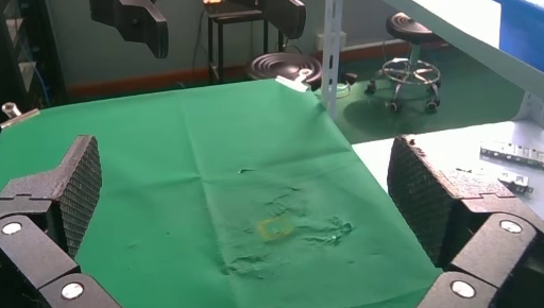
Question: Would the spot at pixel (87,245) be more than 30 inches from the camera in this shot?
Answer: No

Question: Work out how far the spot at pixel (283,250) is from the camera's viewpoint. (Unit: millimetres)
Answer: 607 millimetres

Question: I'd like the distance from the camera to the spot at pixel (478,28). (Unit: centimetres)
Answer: 47 centimetres

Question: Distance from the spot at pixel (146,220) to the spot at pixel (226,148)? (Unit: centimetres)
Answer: 20 centimetres

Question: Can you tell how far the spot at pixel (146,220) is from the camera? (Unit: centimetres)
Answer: 64 centimetres

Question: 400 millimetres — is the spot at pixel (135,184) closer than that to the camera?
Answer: No

